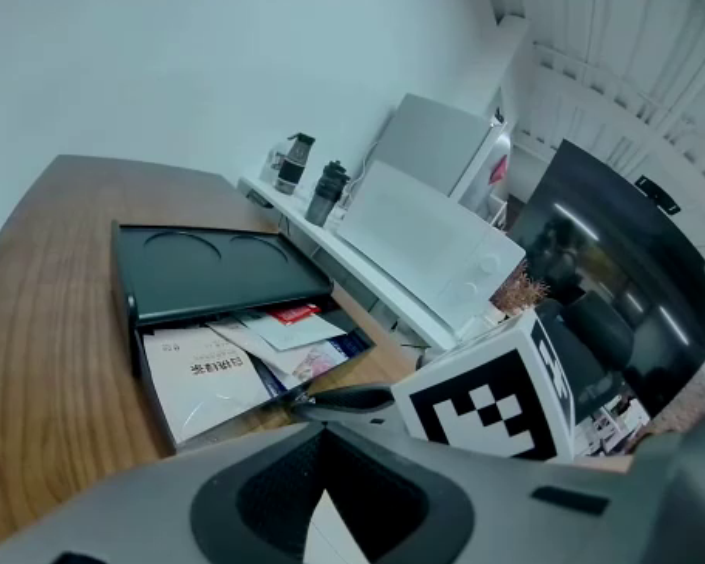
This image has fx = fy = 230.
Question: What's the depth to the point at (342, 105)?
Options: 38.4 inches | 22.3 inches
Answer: 38.4 inches

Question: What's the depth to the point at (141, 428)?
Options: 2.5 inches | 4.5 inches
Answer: 4.5 inches

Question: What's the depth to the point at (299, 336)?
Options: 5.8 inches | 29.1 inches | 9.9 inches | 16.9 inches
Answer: 9.9 inches

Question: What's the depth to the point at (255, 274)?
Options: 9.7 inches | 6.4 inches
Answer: 9.7 inches

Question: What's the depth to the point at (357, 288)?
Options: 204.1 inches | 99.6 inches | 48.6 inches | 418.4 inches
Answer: 48.6 inches

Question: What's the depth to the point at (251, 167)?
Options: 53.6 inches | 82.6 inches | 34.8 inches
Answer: 34.8 inches

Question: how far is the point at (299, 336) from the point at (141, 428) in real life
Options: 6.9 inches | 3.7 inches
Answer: 6.9 inches

